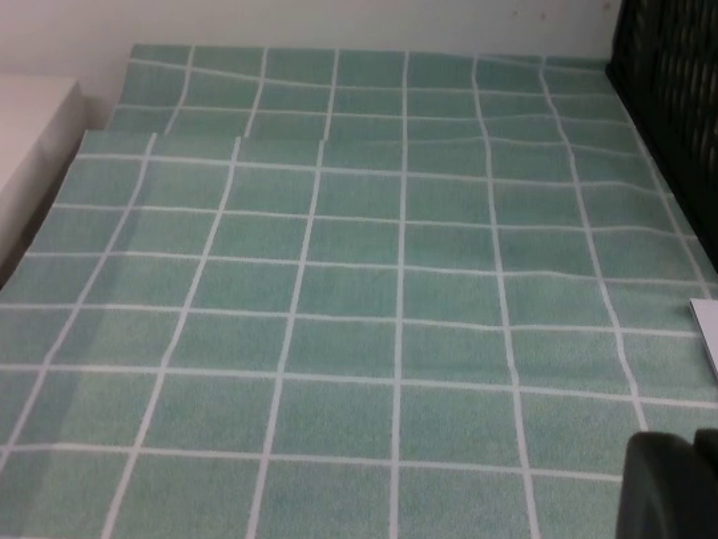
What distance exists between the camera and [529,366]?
15.07 inches

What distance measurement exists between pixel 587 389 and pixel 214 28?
0.372 m

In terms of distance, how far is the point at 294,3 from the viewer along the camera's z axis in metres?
0.572

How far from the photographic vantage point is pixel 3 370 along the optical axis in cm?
37.1

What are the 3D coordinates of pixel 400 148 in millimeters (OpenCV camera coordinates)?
(27, -79, 527)

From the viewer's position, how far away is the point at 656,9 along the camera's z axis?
51.3 cm

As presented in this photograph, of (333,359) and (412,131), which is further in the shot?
(412,131)

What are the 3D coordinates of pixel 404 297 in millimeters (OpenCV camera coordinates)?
(24, 14, 417)

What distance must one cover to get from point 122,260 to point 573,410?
0.245m

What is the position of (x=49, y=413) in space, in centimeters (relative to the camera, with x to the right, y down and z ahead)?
(-13.4, 6.3, 35.7)

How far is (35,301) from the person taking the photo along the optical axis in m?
0.411

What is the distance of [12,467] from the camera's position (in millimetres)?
332

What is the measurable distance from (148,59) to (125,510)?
358mm

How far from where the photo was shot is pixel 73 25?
57.3 centimetres

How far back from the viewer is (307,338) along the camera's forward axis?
0.395 metres

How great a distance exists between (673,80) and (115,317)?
0.353m

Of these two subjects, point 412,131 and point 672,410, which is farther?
point 412,131

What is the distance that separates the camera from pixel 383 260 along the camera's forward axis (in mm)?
443

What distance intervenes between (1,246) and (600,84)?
415 millimetres

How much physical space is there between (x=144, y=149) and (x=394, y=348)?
0.749ft

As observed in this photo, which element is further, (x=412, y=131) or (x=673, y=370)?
(x=412, y=131)
